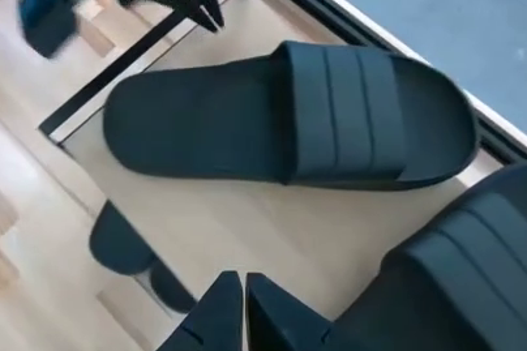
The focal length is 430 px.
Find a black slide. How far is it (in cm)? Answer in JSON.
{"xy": [320, 115], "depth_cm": 26.0}
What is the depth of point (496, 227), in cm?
25.4
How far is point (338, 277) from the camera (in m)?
0.30
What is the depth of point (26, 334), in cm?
46.2
